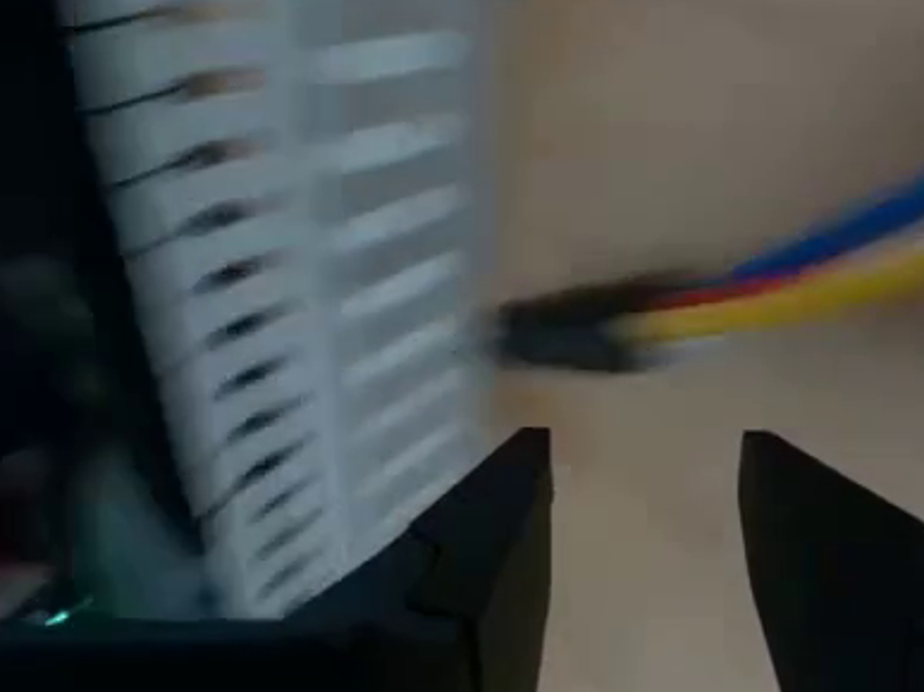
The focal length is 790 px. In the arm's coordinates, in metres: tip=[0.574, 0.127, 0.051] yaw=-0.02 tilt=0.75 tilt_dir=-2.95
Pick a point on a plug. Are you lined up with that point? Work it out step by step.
Plug: at (576, 335)
Spot straight below the gripper: (755, 375)
Offset right in the picture ≈ -0.027 m
Offset up in the picture ≈ 0.002 m
Picture right, in the arm's axes = (cos(yaw), sin(yaw)) = (cos(-0.02), sin(-0.02)) = (1.000, -0.020)
Picture up, in the arm's axes = (-sin(yaw), cos(yaw)) = (0.020, 1.000)
Move = offset right × picture right + offset up × picture up = -0.027 × (1.000, -0.020) + 0.002 × (0.020, 1.000) = (-0.027, 0.003) m
Goal = tip + move = (0.574, 0.127) + (-0.027, 0.003) = (0.547, 0.130) m
Distance to move = √((-0.027)² + 0.003²) = 0.027 m
Lined up (within 0.02 m)? 0.027 ≥ 0.02, so no
